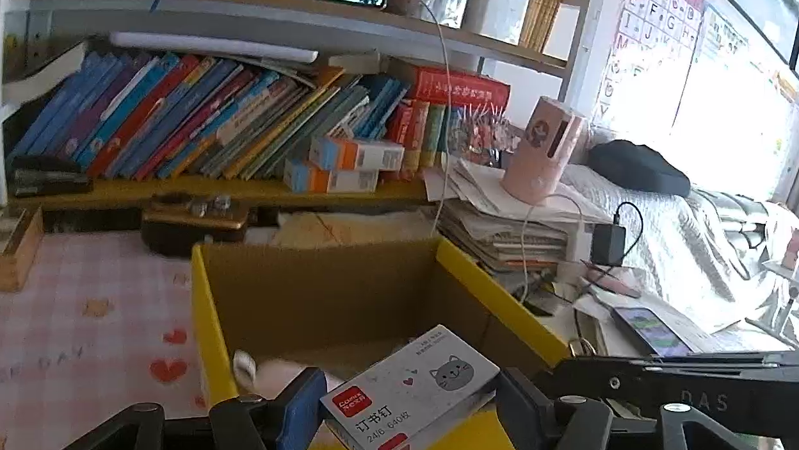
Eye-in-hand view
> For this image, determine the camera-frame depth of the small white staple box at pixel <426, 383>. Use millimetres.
147
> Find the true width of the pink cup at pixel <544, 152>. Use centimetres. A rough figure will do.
8
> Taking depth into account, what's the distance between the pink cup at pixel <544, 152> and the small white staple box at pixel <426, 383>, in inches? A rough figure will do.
25
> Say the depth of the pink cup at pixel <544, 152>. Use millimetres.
700
